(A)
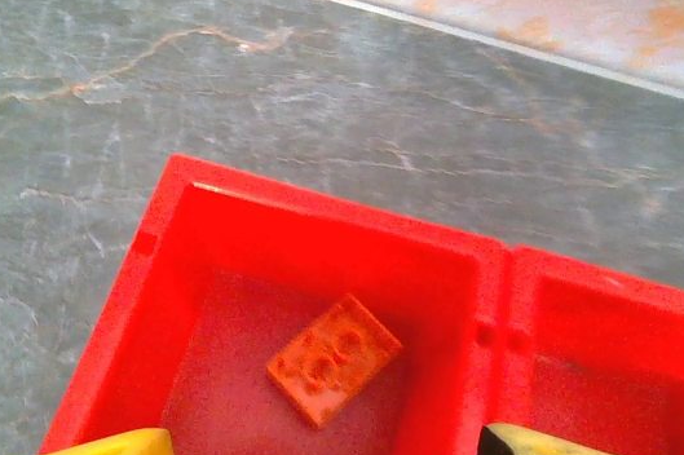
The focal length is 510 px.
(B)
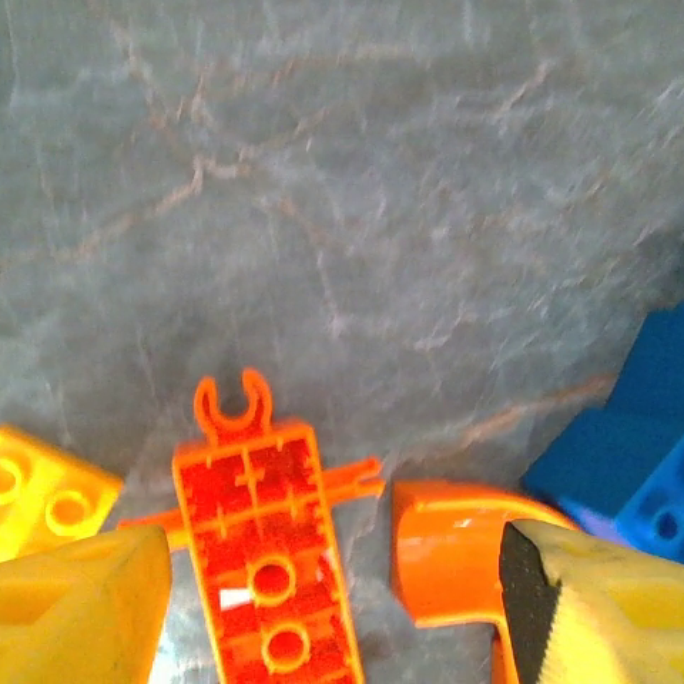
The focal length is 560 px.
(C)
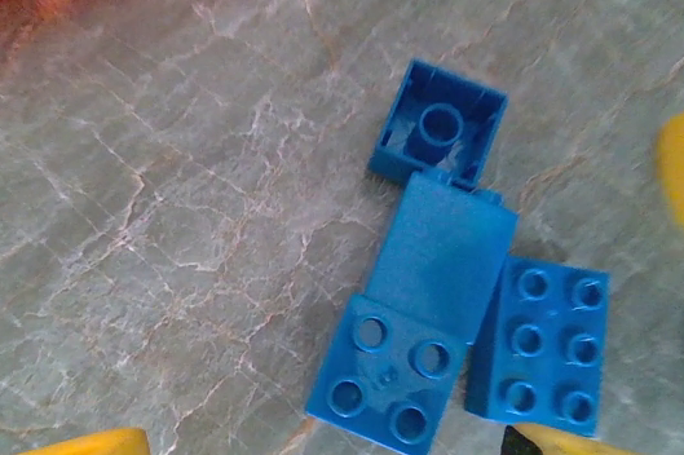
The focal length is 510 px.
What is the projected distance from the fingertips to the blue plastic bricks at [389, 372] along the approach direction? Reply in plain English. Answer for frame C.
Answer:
The forward distance from the fingertips along the approach axis to the blue plastic bricks at [389, 372] is 3.0 centimetres.
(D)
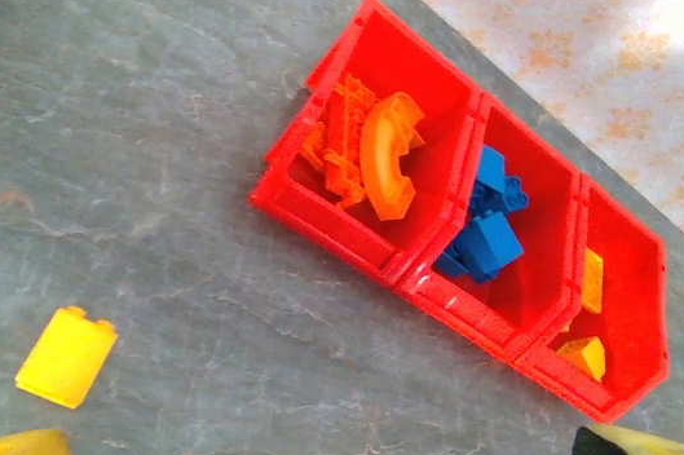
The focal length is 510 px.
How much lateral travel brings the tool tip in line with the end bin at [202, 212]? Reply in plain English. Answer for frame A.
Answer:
The side offset from the fingertips to the end bin at [202, 212] works out to 4.1 centimetres left.
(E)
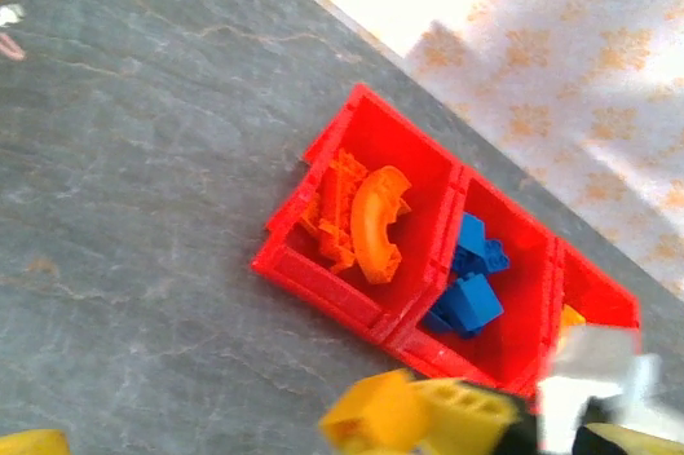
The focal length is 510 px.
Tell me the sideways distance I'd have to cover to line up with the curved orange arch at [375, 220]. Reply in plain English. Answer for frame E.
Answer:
In the left-right direction, the curved orange arch at [375, 220] is displaced from the claw by 4.5 centimetres right.
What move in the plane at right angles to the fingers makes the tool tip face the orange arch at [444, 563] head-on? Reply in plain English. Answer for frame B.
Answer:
To point right at the orange arch at [444, 563], I need to shift 3.0 centimetres right and 4.4 centimetres down.
